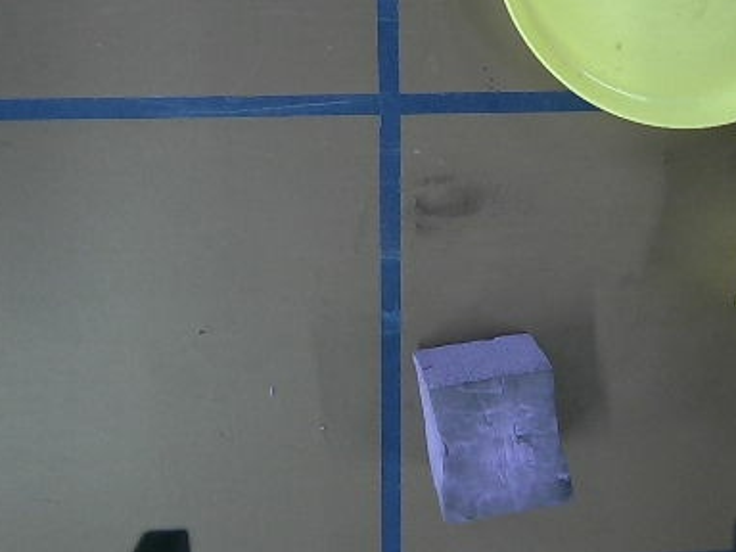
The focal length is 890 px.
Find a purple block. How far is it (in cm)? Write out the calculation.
Position in the image: (497, 462)
Opposite edges: (478, 342), (507, 512)
Size in pixels = sqrt((507 - 478)^2 + (512 - 342)^2) = 172 px
Real size: about 7.7 cm
Distance = focal length * real size / size in pixels = 890 * 7.7 / 172 = 39.8 cm
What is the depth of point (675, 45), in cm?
41.6
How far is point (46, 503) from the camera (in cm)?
43.7
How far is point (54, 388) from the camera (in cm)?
42.9
